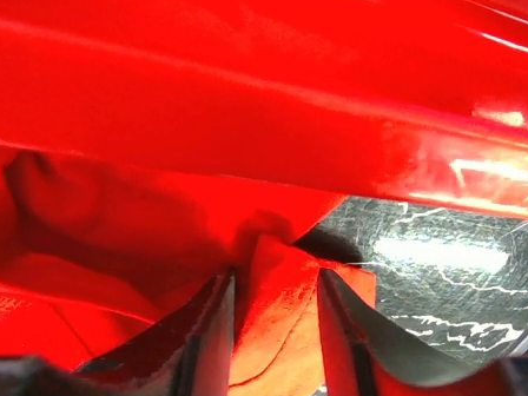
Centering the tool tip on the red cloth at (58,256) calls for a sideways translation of 68 mm to the left.
